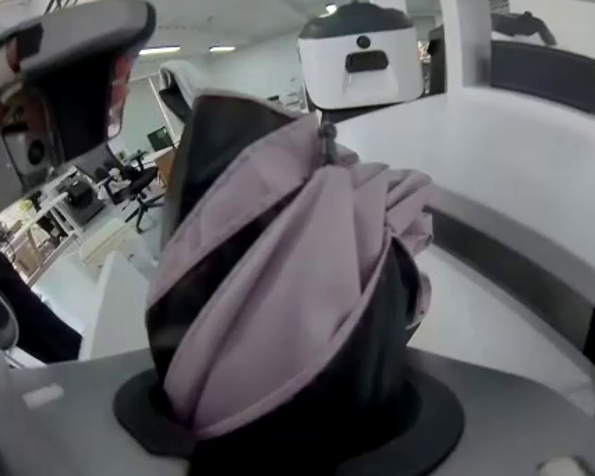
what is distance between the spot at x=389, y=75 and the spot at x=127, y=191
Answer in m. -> Approximately 2.172 m.
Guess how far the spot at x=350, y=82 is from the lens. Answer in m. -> 0.722 m or so.
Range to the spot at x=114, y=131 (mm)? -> Close to 119 mm.
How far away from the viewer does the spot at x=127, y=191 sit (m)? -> 1.595 m or so.
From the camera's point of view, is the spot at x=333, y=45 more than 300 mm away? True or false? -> True.
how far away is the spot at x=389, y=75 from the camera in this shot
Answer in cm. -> Approximately 67.2 cm.
